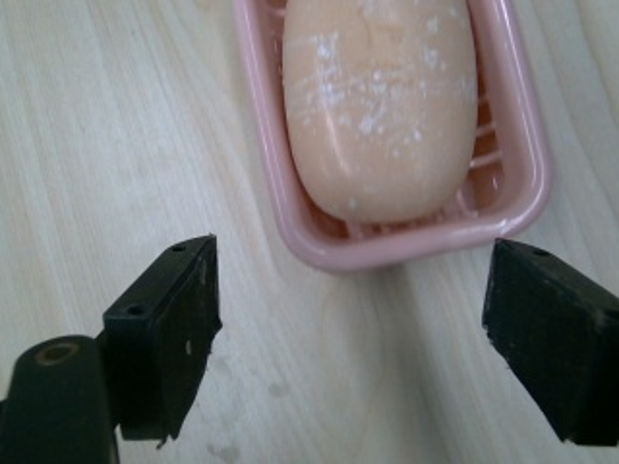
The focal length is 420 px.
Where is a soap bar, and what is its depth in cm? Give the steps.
Position in the image: (378, 53)
Edges: (285, 111), (474, 111)
Apparent size = 474 - 285 = 189 px
True size: about 5.6 cm
Depth = focal length * true size / apparent size = 420 * 5.6 / 189 = 12.4 cm
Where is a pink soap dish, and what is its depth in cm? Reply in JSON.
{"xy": [498, 205], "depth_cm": 13.0}
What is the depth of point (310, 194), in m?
0.13
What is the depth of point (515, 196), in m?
0.13
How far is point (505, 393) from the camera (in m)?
0.15
